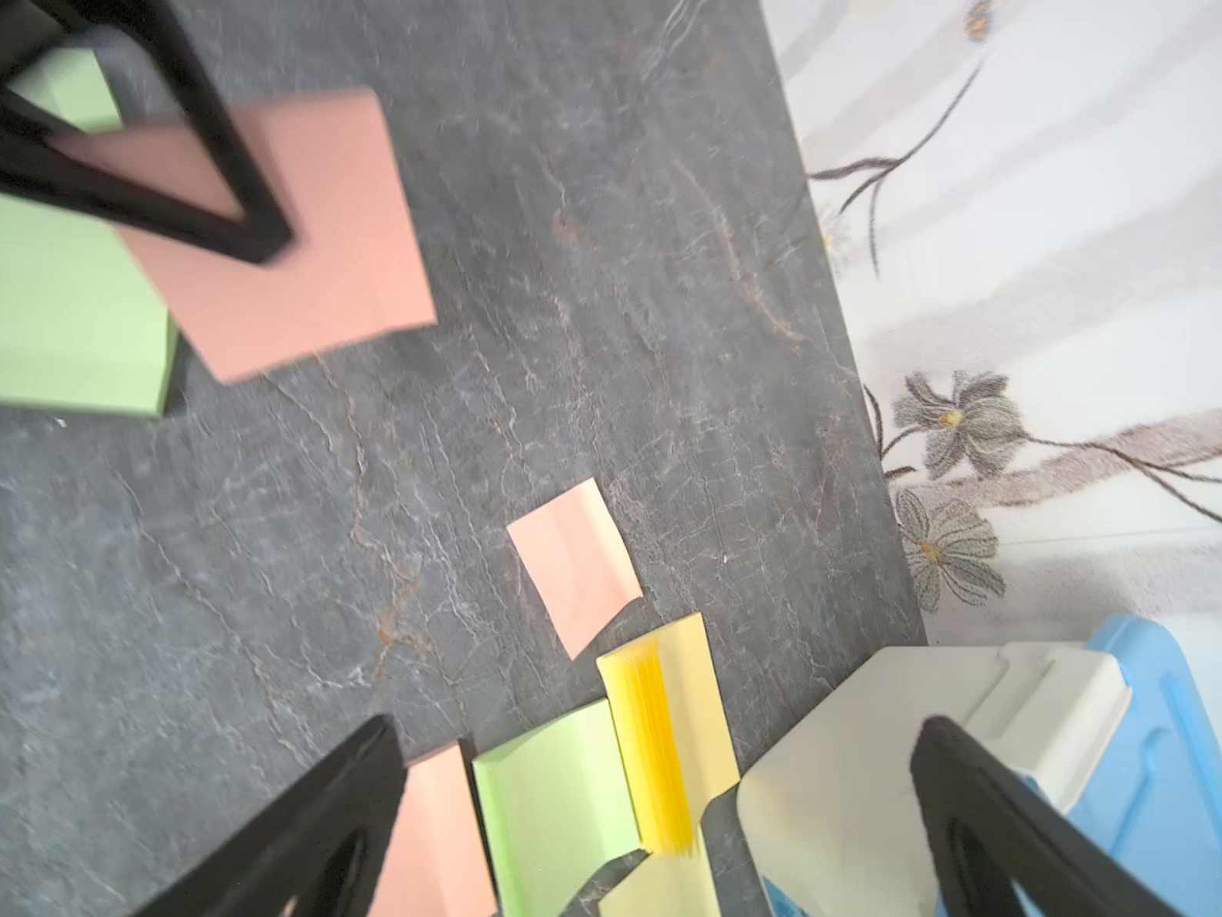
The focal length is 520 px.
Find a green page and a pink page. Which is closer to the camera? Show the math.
Green page: at (551, 781), depth ≈ 28.1 cm
Pink page: at (345, 288), depth ≈ 19.4 cm
Compare the depths: 19.4 < 28.1
Closer: pink page
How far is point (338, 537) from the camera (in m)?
0.26
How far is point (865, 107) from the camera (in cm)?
47.0
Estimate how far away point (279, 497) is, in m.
0.25
